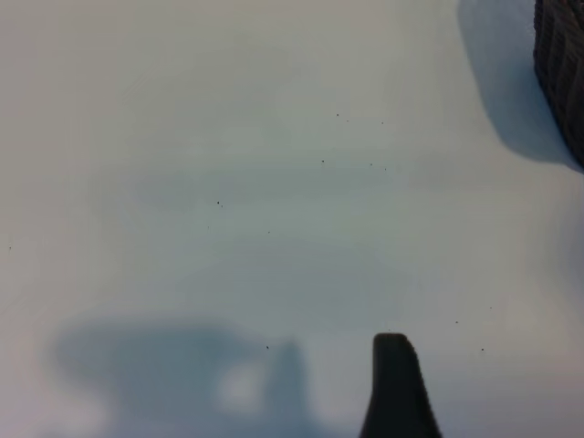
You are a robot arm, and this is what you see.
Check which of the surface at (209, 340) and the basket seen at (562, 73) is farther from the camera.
The basket seen at (562, 73).
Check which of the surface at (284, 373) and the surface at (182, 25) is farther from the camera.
The surface at (182, 25).
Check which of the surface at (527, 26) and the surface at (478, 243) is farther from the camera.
The surface at (527, 26).
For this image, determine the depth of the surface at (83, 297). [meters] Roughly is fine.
0.31 m.
